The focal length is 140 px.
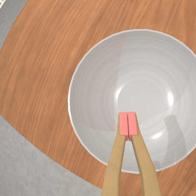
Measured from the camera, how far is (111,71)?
22.9 centimetres

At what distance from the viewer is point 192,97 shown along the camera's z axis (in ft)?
0.551

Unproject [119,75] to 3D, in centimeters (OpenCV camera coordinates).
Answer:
(3.7, -3.9, 23.4)

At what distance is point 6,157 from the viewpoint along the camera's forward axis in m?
1.259

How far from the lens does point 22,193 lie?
45.23 inches

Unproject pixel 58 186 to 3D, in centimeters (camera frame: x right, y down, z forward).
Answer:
(-36.1, 74.3, 98.6)

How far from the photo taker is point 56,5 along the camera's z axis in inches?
13.09

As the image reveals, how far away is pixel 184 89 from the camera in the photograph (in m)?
0.180

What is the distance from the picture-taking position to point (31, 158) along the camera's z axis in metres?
1.109

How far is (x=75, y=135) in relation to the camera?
0.861ft

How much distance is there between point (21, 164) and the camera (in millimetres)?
1159

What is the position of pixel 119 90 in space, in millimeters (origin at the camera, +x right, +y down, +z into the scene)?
(37, -14, 237)

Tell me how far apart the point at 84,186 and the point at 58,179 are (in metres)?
0.238

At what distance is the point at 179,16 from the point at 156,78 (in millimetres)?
151
